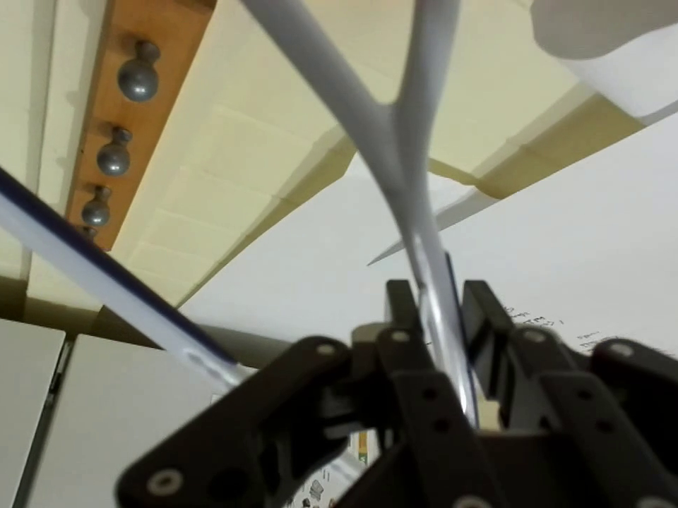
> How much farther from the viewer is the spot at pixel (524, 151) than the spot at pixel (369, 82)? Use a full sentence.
How much farther the spot at pixel (524, 151) is than the spot at pixel (369, 82) from the camera: 4.9 cm.
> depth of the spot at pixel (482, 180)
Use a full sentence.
By my estimate, the spot at pixel (482, 180) is 40.0 cm from the camera.
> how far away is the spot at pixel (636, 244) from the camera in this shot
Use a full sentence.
The distance between the lens and the spot at pixel (636, 244) is 44.2 cm.
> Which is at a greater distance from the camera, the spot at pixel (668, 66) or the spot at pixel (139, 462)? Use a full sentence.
Between the spot at pixel (668, 66) and the spot at pixel (139, 462), the greater distance from the camera belongs to the spot at pixel (668, 66).
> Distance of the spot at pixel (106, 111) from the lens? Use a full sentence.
The distance from the camera to the spot at pixel (106, 111) comes out to 30.1 cm.
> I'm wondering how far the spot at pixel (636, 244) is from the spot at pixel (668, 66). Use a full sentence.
The actual distance between the spot at pixel (668, 66) and the spot at pixel (636, 244) is close to 25.9 cm.
